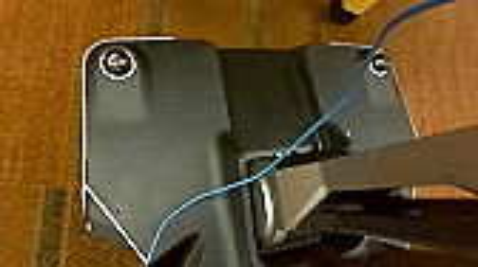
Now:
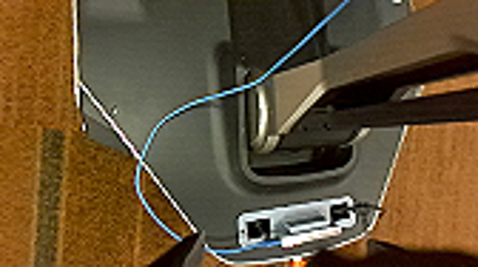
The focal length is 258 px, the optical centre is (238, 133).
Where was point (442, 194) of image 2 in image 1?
hidden
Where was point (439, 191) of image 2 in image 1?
hidden
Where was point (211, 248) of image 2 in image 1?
out of view
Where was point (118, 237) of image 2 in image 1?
out of view
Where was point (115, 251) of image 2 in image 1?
out of view
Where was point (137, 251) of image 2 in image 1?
out of view
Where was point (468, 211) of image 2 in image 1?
out of view
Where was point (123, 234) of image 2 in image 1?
out of view
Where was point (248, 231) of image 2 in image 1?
out of view
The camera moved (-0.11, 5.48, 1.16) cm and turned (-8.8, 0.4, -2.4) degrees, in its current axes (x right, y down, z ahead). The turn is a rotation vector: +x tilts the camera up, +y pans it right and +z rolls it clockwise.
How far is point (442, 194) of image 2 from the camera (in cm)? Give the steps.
Match in image 1: hidden, so can't triangulate
Depth ≈ 101.7 cm
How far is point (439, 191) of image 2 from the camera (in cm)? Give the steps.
Match in image 1: hidden, so can't triangulate
Depth ≈ 101.3 cm
